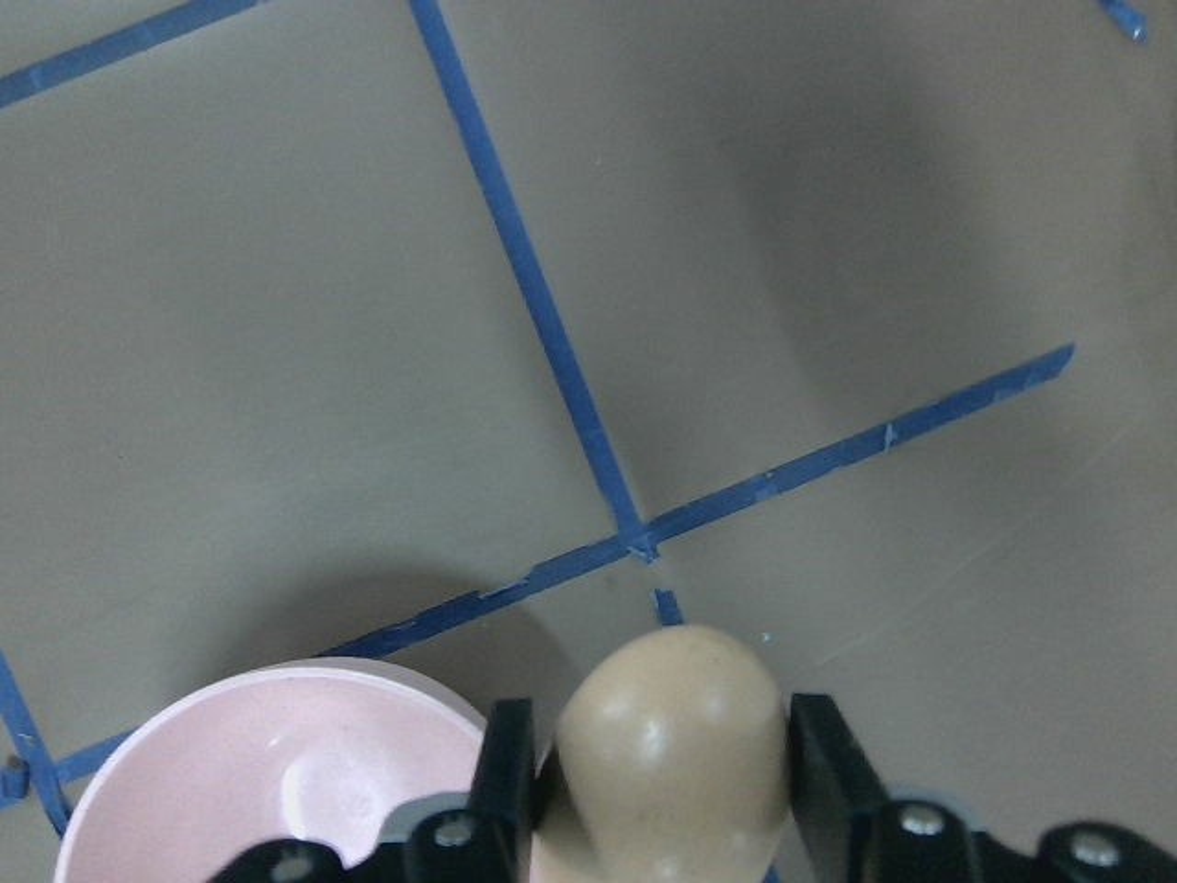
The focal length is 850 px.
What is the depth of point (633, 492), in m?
0.33
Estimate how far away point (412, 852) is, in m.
0.11
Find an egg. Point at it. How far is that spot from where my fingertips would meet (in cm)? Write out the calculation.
Where the fingertips would meet: pixel (659, 749), depth ~ 16.0 cm
Egg: pixel (664, 777), depth ~ 14.0 cm
Forward = object depth - fingertip depth = 14.0 - 16.0 = -2.0 cm
Right of the fingertips ~ -0.1 cm
Down from the fingertips ~ -0.3 cm
Total distance = sqrt(forward**2 + right**2 + down**2) = sqrt((-2.0)**2 + (-0.1)**2 + (-0.3)**2) = 2.0 cm
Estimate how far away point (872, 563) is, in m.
0.33
